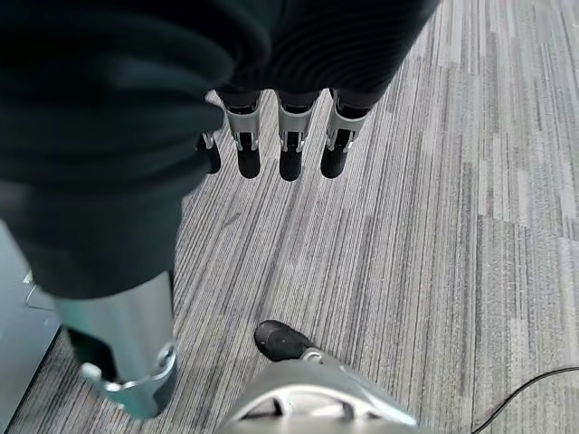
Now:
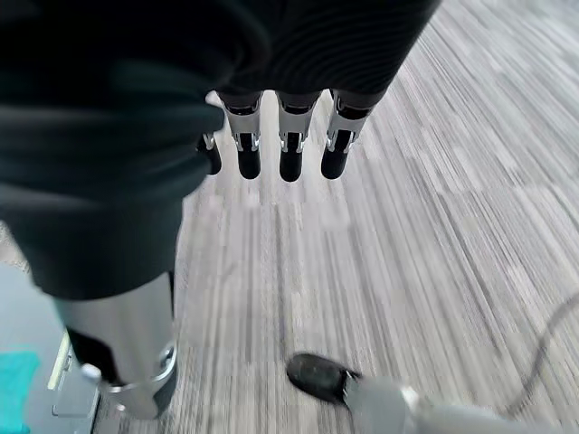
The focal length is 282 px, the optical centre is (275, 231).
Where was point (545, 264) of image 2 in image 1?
[551, 326]
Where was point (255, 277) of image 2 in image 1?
[257, 232]
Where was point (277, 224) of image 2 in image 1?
[298, 185]
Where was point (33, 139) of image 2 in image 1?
on the gripper
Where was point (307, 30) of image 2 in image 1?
on the gripper
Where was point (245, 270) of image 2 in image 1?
[249, 222]
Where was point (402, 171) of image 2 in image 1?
[454, 173]
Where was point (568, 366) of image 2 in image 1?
[521, 428]
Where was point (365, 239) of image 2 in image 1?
[383, 234]
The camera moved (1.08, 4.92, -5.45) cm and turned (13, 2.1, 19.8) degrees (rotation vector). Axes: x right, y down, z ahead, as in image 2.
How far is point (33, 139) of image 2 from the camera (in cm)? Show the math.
In image 1: it moves with the camera, so can't triangulate
Estimated depth: about 4.6 cm
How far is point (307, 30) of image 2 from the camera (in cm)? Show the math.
In image 1: it moves with the camera, so can't triangulate
Estimated depth: about 6.3 cm
